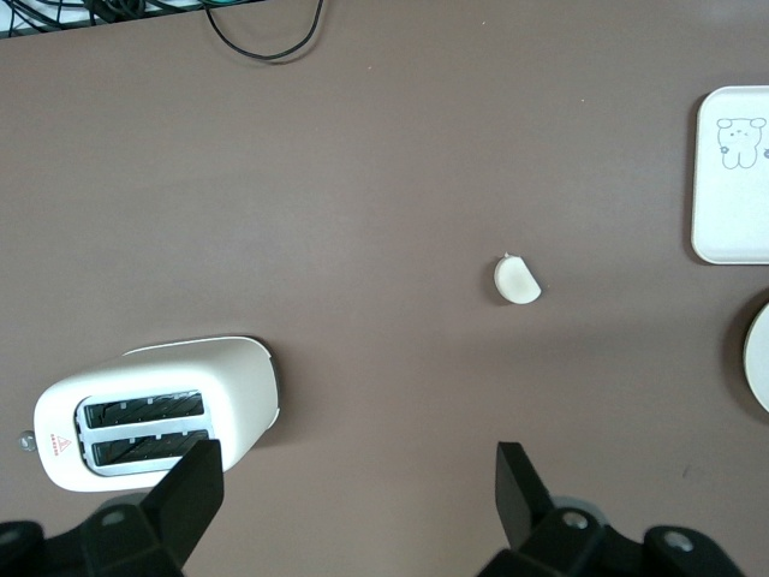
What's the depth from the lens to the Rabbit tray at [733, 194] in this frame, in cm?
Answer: 59.2 cm
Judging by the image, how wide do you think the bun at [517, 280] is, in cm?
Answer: 4.7 cm
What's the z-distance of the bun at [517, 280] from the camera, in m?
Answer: 0.580 m
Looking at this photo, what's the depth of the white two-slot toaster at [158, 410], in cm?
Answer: 53.3 cm
